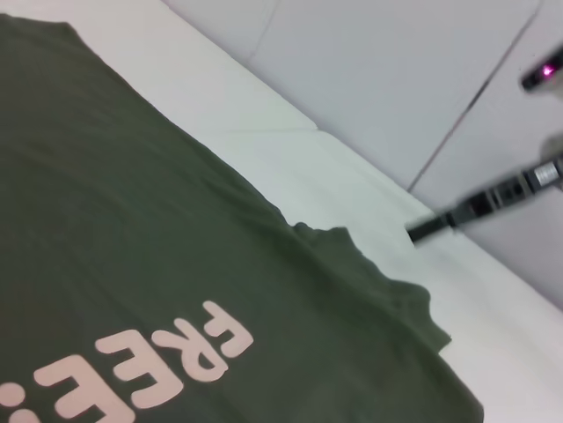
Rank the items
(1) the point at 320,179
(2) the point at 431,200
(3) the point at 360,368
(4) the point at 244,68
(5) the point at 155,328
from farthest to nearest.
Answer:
(4) the point at 244,68, (2) the point at 431,200, (1) the point at 320,179, (3) the point at 360,368, (5) the point at 155,328

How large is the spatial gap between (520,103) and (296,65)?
368mm

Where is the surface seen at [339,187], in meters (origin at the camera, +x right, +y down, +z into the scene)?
(0.088, -0.038, 0.730)

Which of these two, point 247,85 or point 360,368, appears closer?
point 360,368

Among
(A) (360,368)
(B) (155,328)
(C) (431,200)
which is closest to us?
(B) (155,328)

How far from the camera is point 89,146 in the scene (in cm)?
48.9

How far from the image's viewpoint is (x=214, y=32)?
1.016m

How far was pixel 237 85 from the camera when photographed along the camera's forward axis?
88.1 cm

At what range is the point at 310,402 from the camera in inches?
14.32

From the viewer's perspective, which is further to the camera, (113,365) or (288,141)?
(288,141)

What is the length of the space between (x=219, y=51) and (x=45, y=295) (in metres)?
0.750

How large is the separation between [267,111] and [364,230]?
0.295m

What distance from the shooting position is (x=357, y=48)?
0.860 m

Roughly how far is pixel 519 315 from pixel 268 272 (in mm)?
379

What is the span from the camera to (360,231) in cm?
64.0

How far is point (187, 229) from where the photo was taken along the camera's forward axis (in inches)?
18.08

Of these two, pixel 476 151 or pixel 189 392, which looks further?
pixel 476 151

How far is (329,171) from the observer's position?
0.763m

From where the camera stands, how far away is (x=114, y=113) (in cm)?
57.0

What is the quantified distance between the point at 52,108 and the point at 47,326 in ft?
0.896

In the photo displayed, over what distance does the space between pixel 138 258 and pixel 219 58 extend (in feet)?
2.077

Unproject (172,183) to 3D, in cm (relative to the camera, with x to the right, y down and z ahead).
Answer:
(-9.7, -3.0, 50.8)

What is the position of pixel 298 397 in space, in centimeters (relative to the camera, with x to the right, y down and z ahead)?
(1.5, 12.2, 36.2)
